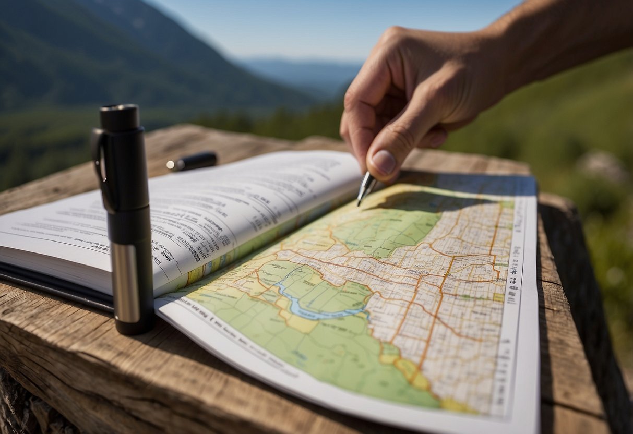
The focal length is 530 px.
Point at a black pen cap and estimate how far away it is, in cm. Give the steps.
Location: (122, 158)
Edge pixels: (117, 105), (126, 210)
Size in pixels = sqrt((126 - 117)^2 + (210 - 105)^2) = 105 px
Actual size ≈ 5.7 cm
Depth = focal length * actual size / size in pixels = 530 * 5.7 / 105 = 28.8 cm
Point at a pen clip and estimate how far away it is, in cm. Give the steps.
Location: (102, 168)
Edge pixels: (95, 128), (110, 213)
Size in pixels = sqrt((110 - 95)^2 + (213 - 128)^2) = 86 px
Actual size ≈ 4.7 cm
Depth = focal length * actual size / size in pixels = 530 * 4.7 / 86 = 29.0 cm
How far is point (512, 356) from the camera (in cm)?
28.2
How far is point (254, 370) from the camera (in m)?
0.28
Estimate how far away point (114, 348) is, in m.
0.31
